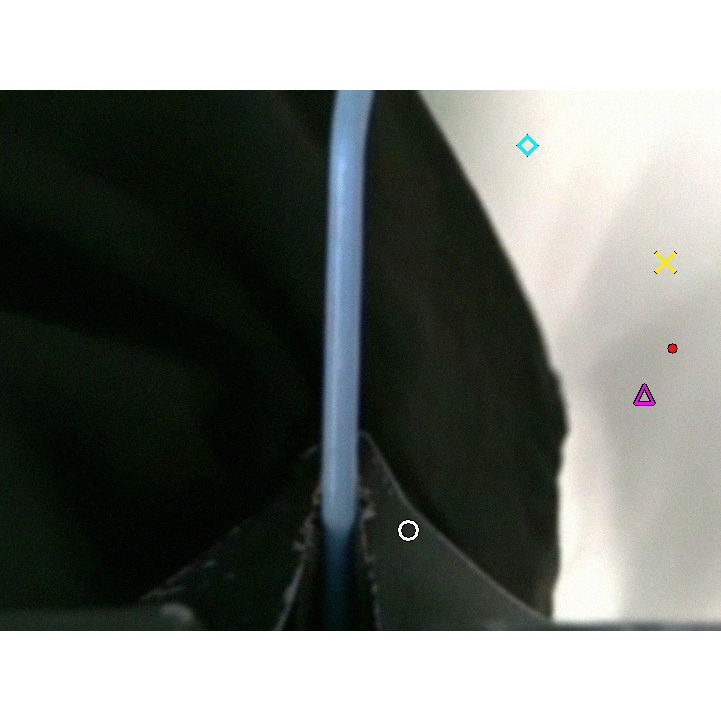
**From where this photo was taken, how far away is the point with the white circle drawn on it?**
4 inches

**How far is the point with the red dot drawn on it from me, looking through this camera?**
18 inches

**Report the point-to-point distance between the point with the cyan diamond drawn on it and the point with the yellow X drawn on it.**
5 inches

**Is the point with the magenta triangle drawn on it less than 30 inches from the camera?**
Yes

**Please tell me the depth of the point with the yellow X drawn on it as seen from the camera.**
18 inches

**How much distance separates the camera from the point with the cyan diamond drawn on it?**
20 inches

